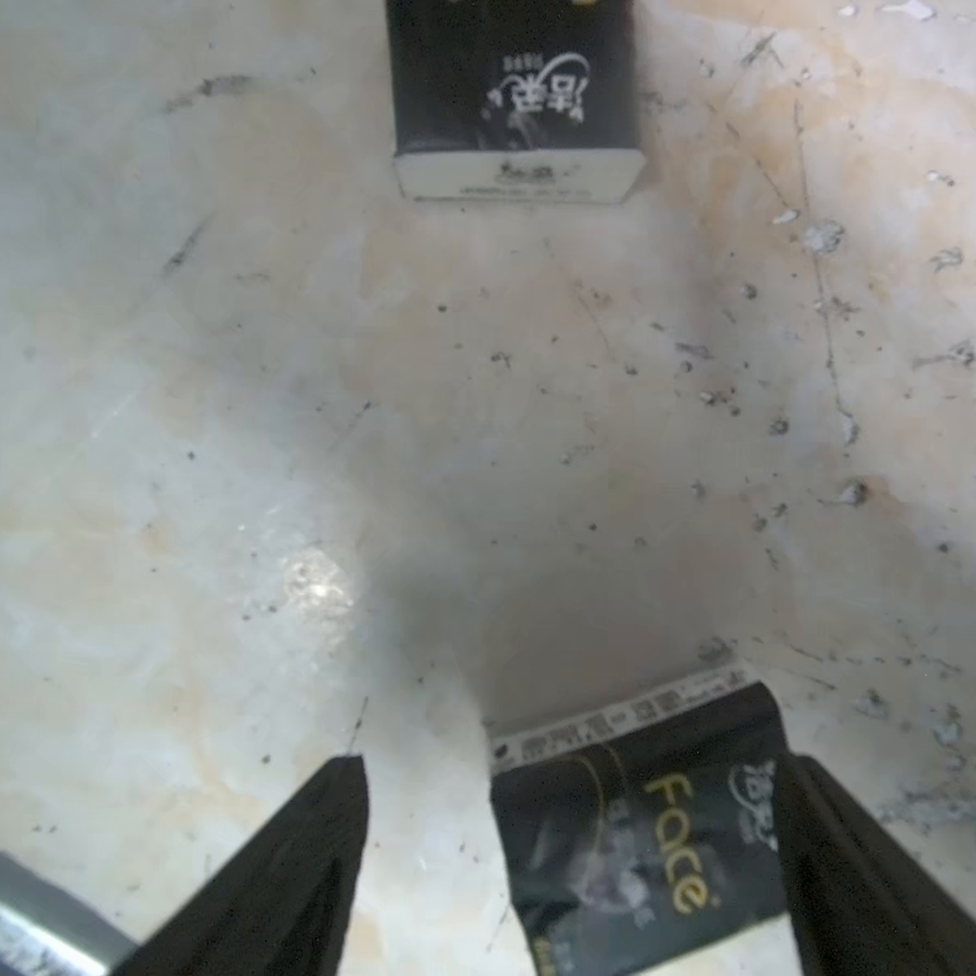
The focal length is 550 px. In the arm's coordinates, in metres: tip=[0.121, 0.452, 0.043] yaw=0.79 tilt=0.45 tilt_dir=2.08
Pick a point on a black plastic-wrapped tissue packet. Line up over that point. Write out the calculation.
Black plastic-wrapped tissue packet: at (638, 843)
Where the gripper would land: (539, 734)
Gap right in the image ≈ 0.018 m
Gap up in the image ≈ -0.017 m
Image right, in the arm's axes = (cos(yaw), sin(yaw)) = (cos(0.79), sin(0.79)) = (0.704, 0.710)
Image up, in the arm's axes = (-sin(yaw), cos(yaw)) = (-0.710, 0.704)
Move = gap right · image right + gap up · image up = 0.018 · (0.704, 0.710) + (-0.017) · (-0.710, 0.704) = (0.025, 0.001) m
New position = tip + move = (0.121, 0.452) + (0.025, 0.001) = (0.146, 0.453) m
Length of the move = √(0.025² + 0.001²) = 0.025 m
Already lined up (within 0.02 m)? 0.025 ≥ 0.02, so no
